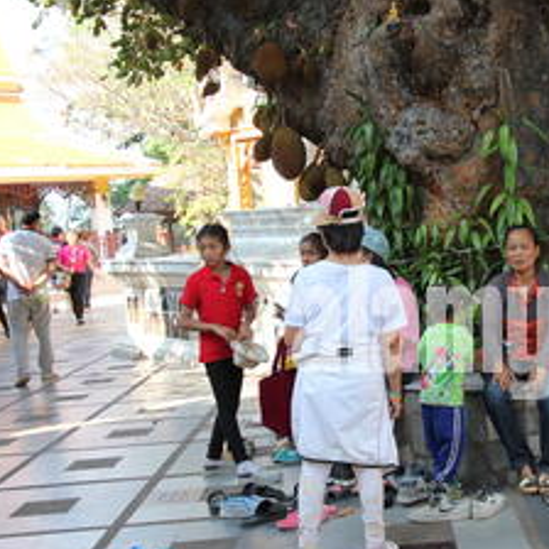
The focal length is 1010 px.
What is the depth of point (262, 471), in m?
6.281
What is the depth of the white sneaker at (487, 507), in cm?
528.9
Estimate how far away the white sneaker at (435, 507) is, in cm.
527.3
